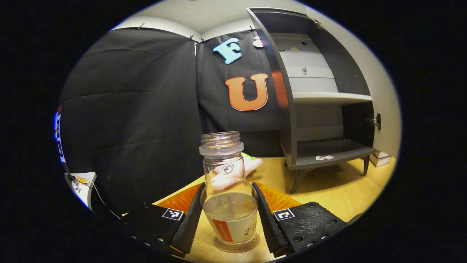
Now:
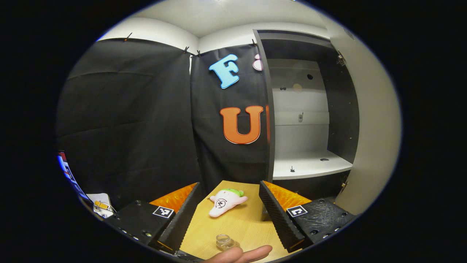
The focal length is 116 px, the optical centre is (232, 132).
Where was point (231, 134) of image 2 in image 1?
[237, 102]
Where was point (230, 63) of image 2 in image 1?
[232, 44]
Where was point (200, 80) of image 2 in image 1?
[204, 60]
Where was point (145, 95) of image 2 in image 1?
[153, 69]
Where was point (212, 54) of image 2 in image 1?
[215, 40]
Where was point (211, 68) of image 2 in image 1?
[214, 49]
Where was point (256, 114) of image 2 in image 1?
[261, 81]
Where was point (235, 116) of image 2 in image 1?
[241, 84]
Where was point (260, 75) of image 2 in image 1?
[261, 50]
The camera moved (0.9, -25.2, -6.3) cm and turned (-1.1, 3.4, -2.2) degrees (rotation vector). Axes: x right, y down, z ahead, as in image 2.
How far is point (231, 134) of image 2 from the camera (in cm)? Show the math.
Same point in image 1: (237, 102)
Lens distortion: too large to triangulate
Depth ≈ 79.5 cm
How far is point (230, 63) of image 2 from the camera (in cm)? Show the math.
Same point in image 1: (232, 44)
Lens distortion: too large to triangulate
Depth ≈ 77.6 cm
